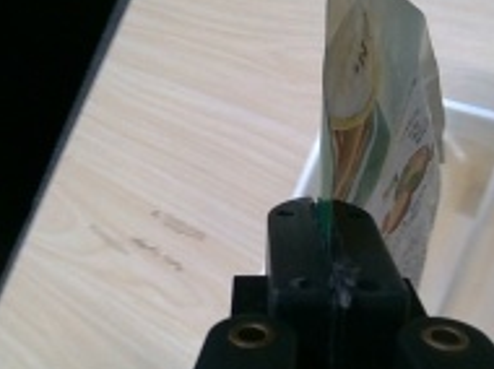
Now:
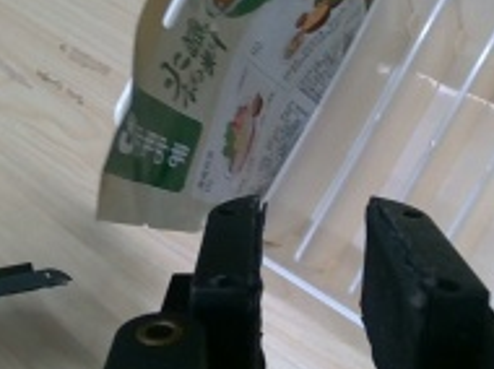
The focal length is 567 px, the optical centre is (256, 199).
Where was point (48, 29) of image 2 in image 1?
[139, 196]
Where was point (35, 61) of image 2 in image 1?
[129, 227]
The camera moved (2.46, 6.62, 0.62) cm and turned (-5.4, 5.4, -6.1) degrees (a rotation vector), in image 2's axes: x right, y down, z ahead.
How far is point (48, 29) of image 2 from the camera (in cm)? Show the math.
In image 1: (139, 196)
Lens distortion: small
Without the rotation = (139, 196) rotated by (5.4, -5.4, 6.1) degrees = (85, 126)
Shift in y = 126 - 29 = 97 px
Pixels from centre = 126 - 199 = -73 px
Depth = (focal length × move down - pixels from centre × move ahead) / shift = (567 × 6.62 - (-73) × 0.62) / 97 = (3753.54 - (-45.26)) / 97 = 3798.8 / 97 = 39.2 cm
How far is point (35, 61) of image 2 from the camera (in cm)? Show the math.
In image 1: (129, 227)
Lens distortion: small
Without the rotation = (129, 227) rotated by (5.4, -5.4, 6.1) degrees = (72, 157)
Shift in y = 157 - 61 = 96 px
Pixels from centre = 157 - 199 = -42 px
Depth = (focal length × move down - pixels from centre × move ahead) / shift = (567 × 6.62 - (-42) × 0.62) / 96 = (3753.54 - (-26.04)) / 96 = 3779.58 / 96 = 39.4 cm
